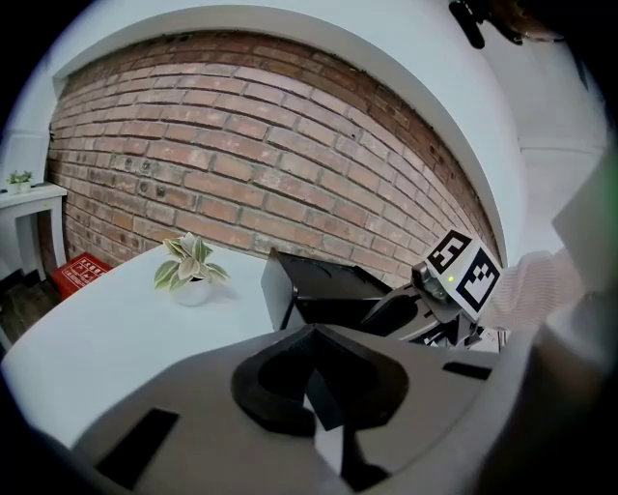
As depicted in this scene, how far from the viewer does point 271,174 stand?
1.157ft

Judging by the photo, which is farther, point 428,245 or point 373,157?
point 428,245

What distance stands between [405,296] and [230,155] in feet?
1.583

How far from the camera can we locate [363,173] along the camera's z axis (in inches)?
15.92

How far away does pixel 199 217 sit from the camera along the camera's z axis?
338 millimetres

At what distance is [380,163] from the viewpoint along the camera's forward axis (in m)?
0.406

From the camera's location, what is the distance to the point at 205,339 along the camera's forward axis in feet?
0.428

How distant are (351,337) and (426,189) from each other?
660 mm

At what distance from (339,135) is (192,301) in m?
0.506

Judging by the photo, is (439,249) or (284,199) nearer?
(439,249)

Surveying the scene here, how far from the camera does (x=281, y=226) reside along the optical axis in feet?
1.302

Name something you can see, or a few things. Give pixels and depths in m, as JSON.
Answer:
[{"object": "box", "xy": [319, 291], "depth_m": 0.199}]

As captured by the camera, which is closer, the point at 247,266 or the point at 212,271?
the point at 212,271

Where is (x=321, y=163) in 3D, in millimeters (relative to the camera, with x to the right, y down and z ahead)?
(30, -235, 371)

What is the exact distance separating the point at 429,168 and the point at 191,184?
82.7 centimetres

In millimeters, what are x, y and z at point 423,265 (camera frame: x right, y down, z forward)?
(148, 22, 162)

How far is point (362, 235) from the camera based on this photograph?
46.1 cm

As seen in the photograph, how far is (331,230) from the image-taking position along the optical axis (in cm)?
43.2
